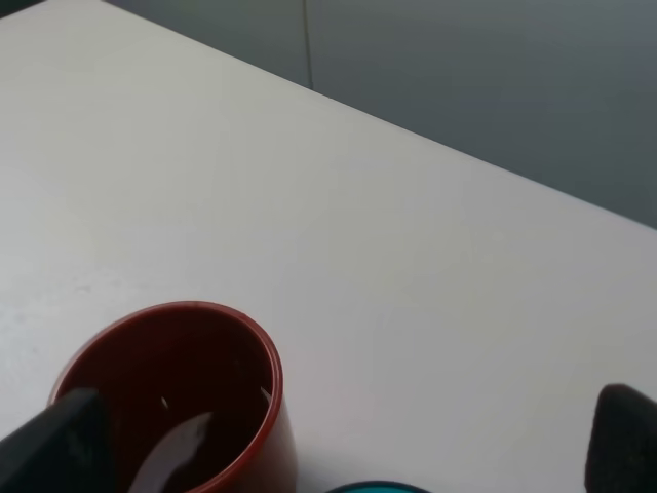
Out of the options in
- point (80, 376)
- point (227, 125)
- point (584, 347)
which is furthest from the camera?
point (227, 125)

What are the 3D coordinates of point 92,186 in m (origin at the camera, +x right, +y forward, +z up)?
(-0.182, 0.483, 0.047)

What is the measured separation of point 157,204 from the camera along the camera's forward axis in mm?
462

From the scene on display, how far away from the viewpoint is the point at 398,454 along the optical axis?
31.9 centimetres

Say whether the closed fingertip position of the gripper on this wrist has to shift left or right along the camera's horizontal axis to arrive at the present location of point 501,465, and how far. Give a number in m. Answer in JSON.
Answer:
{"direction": "right", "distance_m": 0.082}

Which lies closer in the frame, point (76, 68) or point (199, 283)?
point (199, 283)

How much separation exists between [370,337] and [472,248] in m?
0.097

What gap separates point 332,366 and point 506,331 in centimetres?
10.3

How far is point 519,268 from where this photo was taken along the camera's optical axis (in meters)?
0.395

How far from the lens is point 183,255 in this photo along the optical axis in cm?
42.4

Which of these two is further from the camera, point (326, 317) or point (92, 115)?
point (92, 115)

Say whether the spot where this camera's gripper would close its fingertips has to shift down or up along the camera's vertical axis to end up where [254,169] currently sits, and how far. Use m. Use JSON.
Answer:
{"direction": "up", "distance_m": 0.090}

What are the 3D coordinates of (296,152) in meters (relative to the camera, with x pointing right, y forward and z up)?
(-0.027, 0.493, 0.075)

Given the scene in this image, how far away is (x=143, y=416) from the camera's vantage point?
0.294 m

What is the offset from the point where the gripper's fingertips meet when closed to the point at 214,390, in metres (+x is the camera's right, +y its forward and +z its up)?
(-0.060, 0.187, -0.040)

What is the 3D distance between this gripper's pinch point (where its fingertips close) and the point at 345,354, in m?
0.241

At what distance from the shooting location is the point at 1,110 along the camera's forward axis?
0.563m

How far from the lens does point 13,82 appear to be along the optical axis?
0.594 m

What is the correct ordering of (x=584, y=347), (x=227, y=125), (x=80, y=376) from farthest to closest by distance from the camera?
(x=227, y=125)
(x=584, y=347)
(x=80, y=376)

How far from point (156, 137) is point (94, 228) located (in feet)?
0.356

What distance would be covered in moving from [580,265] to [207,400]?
240 millimetres

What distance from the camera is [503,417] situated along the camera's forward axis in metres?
0.328

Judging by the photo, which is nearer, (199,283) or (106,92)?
(199,283)

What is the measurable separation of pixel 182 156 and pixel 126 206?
0.215 ft

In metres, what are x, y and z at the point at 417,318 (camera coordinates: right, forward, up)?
(0.052, 0.373, -0.042)

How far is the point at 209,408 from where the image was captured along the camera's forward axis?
0.315 metres

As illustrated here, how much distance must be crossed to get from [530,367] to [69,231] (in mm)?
322
